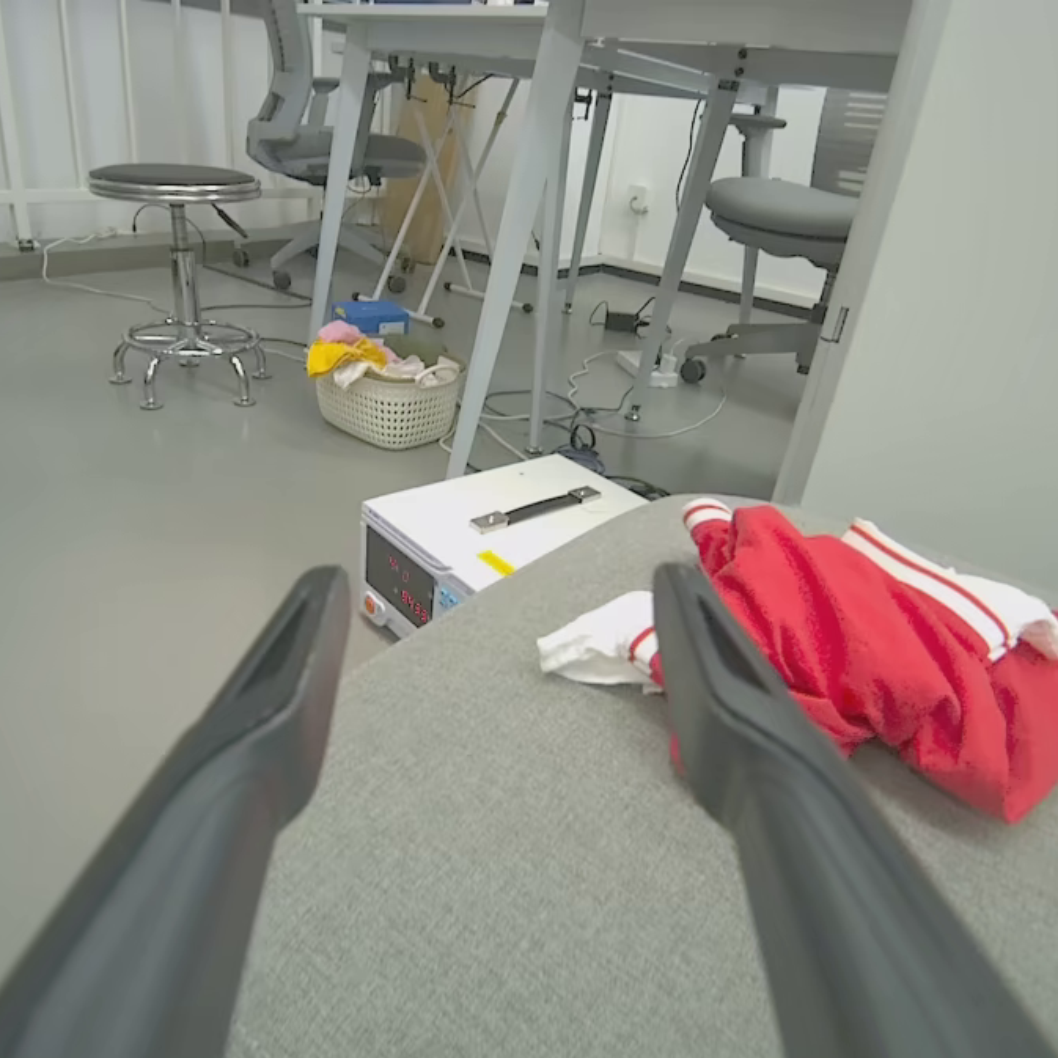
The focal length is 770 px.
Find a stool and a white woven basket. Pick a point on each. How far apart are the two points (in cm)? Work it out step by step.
Stool: at (176, 186), depth ≈ 142.5 cm
White woven basket: at (393, 414), depth ≈ 142.5 cm
Difference in the image plane ≈ 59.3 cm
Depth difference = 142.5 - 142.5 = 0.0 cm
Distance = √(difference in the image plane² + depth difference²) = √(59.3² + 0.0²) = 59.3 cm
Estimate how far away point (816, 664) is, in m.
0.30
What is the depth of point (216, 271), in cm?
280.7
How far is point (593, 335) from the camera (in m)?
2.46
